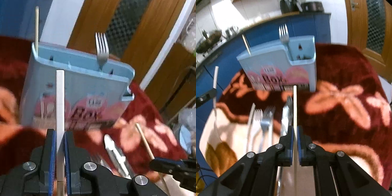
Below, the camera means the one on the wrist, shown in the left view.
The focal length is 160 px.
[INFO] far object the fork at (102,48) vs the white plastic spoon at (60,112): The fork.
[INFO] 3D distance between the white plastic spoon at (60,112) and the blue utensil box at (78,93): 10.3 centimetres.
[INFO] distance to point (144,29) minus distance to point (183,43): 23.4 centimetres.
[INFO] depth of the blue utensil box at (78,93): 22.5 centimetres.
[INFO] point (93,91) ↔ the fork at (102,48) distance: 9.1 centimetres.
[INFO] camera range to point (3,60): 31.9 centimetres.
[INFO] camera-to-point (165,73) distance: 133.8 centimetres.
